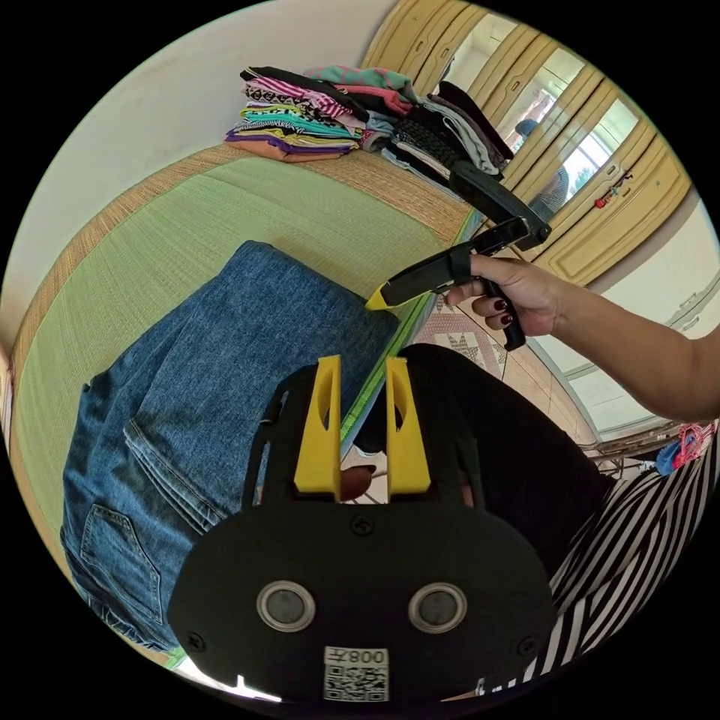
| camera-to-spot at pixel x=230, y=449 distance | 0.233 m |
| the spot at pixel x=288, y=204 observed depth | 0.453 m |
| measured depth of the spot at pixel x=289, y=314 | 0.304 m |
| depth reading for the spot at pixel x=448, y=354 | 0.350 m |
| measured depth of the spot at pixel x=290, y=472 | 0.065 m |
